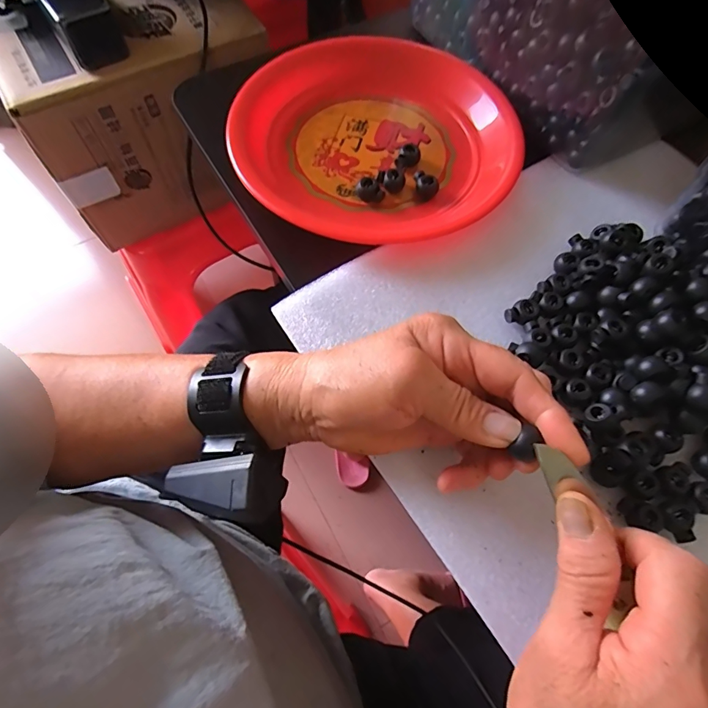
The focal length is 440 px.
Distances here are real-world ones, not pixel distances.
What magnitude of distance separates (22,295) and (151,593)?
7.042ft

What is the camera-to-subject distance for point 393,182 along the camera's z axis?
0.34m

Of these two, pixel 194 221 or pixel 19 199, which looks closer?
pixel 194 221

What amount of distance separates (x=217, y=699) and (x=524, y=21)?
18.44 inches

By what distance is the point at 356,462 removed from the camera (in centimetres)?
97.3

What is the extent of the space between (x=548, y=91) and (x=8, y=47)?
0.54 m

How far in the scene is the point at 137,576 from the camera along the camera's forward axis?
21.6 centimetres

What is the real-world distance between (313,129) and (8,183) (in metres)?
1.69

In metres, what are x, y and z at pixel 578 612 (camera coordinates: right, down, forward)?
(0.091, 0.105, 0.177)

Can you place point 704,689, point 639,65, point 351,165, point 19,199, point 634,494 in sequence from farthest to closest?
point 19,199 → point 351,165 → point 639,65 → point 634,494 → point 704,689

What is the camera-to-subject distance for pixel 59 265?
188.3 cm

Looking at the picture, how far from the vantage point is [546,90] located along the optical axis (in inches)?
13.45

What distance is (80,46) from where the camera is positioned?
0.44 meters

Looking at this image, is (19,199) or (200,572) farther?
(19,199)

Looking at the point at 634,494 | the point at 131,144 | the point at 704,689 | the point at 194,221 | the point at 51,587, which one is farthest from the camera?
the point at 194,221

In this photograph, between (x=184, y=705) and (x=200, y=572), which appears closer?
(x=184, y=705)

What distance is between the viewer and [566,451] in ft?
0.65

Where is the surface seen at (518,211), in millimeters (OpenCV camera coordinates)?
(130, -112, 344)

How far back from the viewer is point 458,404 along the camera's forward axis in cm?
21.1

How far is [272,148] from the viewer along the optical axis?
36.2cm

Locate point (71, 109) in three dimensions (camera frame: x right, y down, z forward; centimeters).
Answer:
(-29.3, -25.4, 45.2)

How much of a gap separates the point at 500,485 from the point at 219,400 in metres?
0.17

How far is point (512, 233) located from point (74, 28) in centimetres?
46.5
